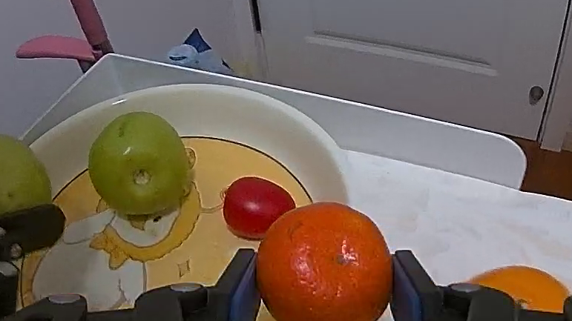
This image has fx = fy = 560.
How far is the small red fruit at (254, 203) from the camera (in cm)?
28.0
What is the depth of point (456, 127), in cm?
28.5
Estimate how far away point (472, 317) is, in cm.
8.7
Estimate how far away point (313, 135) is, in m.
0.292
